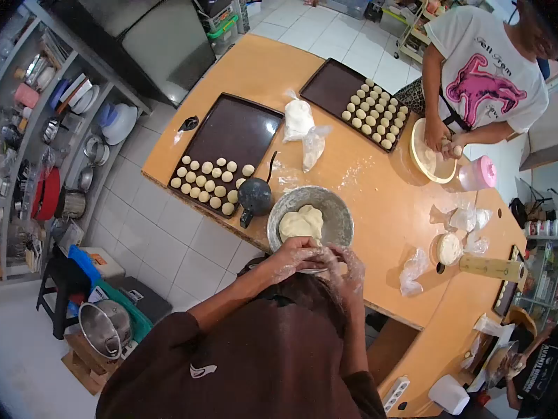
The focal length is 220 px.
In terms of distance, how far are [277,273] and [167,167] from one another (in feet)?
1.628

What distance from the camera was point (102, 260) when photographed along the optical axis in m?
1.137

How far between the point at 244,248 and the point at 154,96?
1322 millimetres

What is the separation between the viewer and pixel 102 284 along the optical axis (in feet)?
3.033

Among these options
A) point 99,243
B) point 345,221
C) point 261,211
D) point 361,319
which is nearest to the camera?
point 361,319

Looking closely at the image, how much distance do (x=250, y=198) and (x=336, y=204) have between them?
0.232 metres

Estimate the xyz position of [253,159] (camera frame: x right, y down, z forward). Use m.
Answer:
(-0.076, -0.148, 0.626)

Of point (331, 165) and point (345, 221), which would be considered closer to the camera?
point (345, 221)

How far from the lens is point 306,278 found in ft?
1.758

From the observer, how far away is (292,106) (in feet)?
1.988

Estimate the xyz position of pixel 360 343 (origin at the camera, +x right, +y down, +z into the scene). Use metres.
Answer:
(0.174, 0.279, 0.364)

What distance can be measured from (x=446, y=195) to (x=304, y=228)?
582 mm

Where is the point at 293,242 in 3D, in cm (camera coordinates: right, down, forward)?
(3.1, 6.8, 44.5)

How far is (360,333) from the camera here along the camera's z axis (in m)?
0.370

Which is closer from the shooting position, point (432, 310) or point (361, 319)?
point (361, 319)

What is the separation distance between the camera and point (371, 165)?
63.9 centimetres

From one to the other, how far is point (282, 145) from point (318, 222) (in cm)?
26.4

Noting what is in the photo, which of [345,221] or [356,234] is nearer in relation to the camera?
[345,221]

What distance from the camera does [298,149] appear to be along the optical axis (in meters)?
0.650

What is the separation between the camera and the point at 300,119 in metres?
0.605

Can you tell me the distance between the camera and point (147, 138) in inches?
54.20

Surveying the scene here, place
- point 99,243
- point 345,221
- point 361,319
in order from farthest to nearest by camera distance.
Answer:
1. point 99,243
2. point 345,221
3. point 361,319

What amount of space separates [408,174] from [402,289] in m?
0.387
